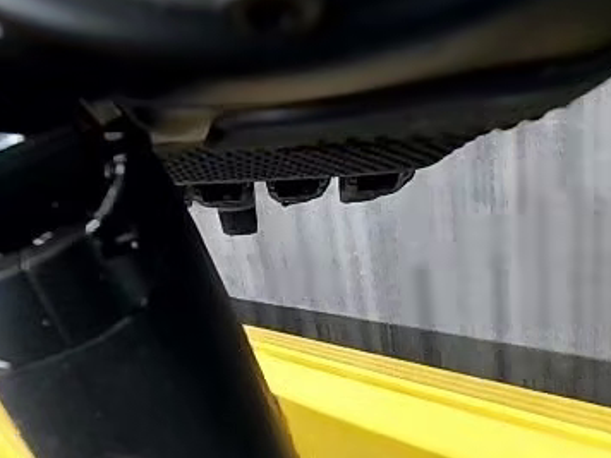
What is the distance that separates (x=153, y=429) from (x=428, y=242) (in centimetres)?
79.6

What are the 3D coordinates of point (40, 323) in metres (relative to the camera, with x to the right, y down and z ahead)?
(-0.037, 0.013, 0.067)

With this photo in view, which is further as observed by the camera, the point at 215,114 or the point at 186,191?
the point at 186,191

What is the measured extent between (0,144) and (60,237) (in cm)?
1.4

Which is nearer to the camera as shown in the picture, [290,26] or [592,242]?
[290,26]

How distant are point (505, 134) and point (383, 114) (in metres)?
0.706

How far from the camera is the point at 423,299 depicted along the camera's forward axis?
2.857 ft

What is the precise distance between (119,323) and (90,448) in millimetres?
22

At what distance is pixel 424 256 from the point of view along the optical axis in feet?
2.792

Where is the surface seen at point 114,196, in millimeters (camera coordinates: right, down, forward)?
(-26, -5, 70)

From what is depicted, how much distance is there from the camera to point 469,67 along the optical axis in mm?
64

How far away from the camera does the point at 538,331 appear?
2.451 ft

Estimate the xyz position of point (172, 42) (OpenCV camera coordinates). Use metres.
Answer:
(-0.014, -0.019, 0.055)

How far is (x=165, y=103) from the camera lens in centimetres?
6.5

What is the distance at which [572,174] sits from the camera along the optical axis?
0.681m

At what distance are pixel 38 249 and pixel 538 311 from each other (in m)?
0.769

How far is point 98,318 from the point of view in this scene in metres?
0.070

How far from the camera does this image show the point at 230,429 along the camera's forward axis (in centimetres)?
8.4

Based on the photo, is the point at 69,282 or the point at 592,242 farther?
the point at 592,242

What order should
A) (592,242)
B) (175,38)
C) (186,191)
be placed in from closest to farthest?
(175,38)
(186,191)
(592,242)

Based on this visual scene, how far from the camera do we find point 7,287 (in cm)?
6.5

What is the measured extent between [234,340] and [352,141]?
38 millimetres

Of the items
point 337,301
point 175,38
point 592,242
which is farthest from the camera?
point 337,301
